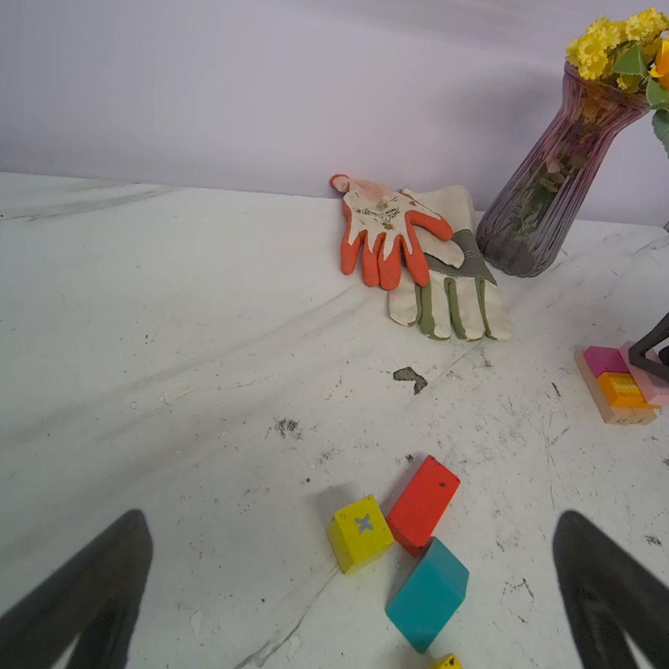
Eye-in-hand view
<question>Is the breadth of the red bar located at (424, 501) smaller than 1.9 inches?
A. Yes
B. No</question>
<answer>A</answer>
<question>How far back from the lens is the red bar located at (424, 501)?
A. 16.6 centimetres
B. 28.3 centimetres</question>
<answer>B</answer>
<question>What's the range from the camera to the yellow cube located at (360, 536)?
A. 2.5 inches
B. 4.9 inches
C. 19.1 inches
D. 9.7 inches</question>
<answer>D</answer>
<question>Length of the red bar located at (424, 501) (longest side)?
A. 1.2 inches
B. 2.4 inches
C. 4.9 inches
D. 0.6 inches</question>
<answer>B</answer>
